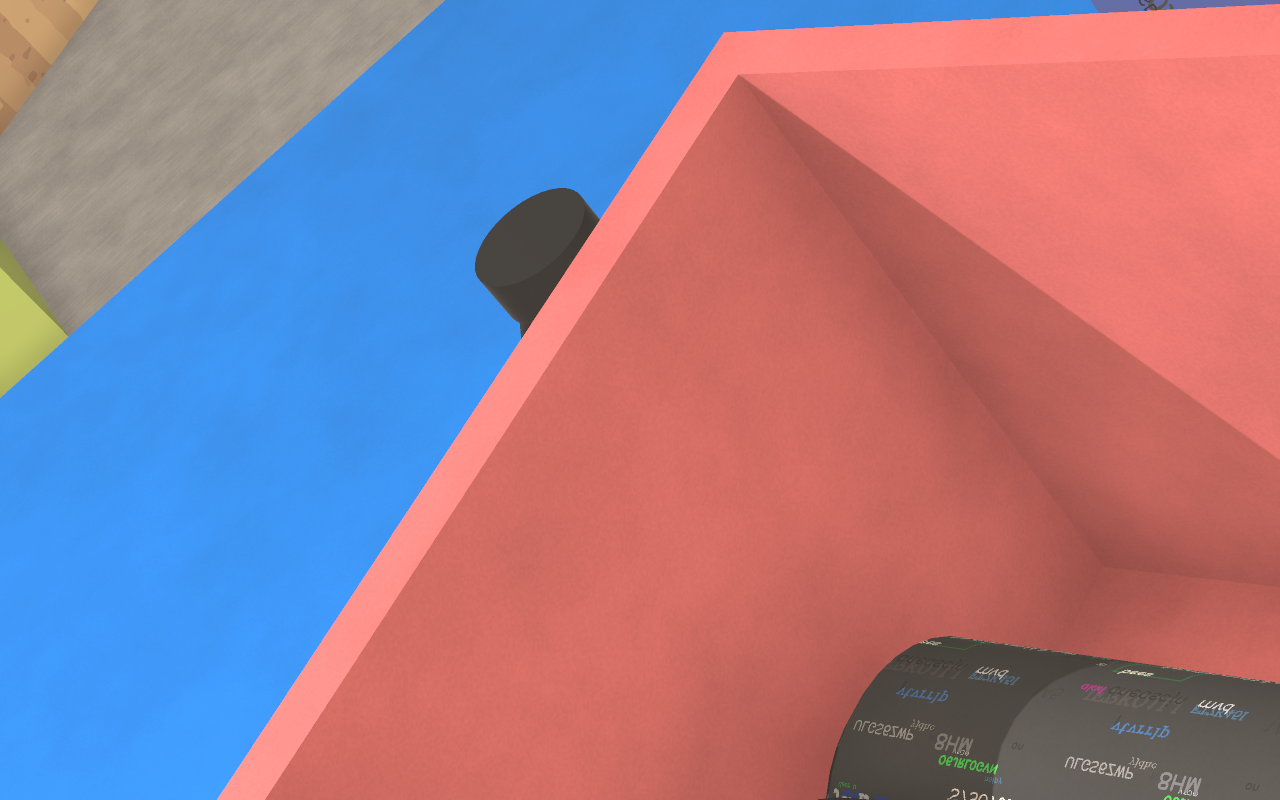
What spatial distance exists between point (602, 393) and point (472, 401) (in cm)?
32.1

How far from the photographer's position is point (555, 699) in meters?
0.587

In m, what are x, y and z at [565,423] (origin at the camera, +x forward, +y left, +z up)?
(0.585, 0.015, -0.005)

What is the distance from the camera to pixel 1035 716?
0.588 metres

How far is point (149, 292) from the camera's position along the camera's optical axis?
1.074 meters

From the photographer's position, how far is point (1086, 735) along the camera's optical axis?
22.72 inches

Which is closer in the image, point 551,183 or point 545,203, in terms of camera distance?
point 545,203

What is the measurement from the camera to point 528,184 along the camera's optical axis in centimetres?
97.6

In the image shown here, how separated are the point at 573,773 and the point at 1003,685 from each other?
0.289 ft

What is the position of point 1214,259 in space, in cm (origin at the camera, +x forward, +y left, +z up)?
(58.0, -11.1, 2.7)

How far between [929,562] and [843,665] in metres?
0.034

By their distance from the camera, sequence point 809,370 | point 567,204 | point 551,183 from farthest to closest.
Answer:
point 551,183, point 567,204, point 809,370

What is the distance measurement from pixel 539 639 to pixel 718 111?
114mm

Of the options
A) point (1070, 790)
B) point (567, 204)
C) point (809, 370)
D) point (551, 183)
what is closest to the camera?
point (1070, 790)

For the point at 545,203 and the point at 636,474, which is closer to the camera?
the point at 636,474

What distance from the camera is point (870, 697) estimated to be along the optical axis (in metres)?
0.618

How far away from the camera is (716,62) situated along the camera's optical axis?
621mm

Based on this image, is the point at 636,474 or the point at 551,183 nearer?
the point at 636,474

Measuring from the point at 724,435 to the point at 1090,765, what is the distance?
10.3 centimetres

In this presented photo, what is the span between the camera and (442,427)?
2.984 feet

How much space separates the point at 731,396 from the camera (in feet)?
2.024

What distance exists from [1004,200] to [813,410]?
0.065m

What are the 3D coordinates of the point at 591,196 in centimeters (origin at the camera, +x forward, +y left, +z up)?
(95.0, 1.5, 6.5)
